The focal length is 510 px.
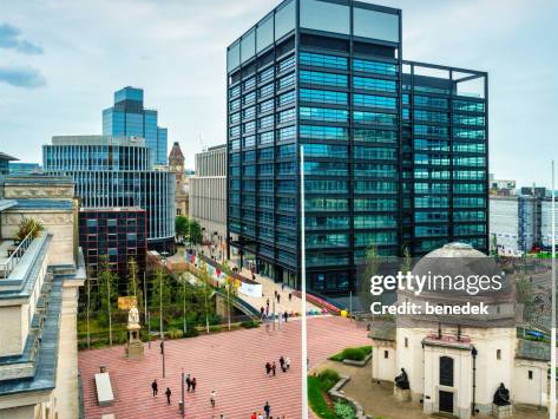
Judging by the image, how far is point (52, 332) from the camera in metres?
16.9

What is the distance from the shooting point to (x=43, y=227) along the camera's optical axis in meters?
27.8

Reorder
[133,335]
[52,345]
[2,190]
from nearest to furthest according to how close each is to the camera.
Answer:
[52,345] → [2,190] → [133,335]

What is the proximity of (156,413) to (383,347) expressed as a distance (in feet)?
60.3

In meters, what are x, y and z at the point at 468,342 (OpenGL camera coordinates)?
(13.60, -9.53, -36.31)

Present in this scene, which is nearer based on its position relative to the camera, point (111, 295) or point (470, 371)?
point (470, 371)

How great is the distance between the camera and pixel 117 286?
80387 mm

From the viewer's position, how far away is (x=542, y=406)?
3763 centimetres

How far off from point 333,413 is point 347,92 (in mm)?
54145

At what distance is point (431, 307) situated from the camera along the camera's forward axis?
37724 millimetres

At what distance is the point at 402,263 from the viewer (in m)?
73.6

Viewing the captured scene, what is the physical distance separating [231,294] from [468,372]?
120ft

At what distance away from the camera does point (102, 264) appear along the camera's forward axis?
79.4 m

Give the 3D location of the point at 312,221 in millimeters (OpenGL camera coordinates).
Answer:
(5026, -1780, -77454)

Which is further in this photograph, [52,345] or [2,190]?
[2,190]

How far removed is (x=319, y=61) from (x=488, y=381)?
180ft

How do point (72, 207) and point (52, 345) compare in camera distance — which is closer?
point (52, 345)

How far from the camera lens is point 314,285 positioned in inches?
3074

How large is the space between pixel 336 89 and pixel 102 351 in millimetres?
49986

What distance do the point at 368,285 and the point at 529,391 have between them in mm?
27054

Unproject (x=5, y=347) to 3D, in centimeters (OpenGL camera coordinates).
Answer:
(-712, -359, -1352)

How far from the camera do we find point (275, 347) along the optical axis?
51.8 meters

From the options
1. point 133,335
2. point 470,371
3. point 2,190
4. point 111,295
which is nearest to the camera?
point 2,190
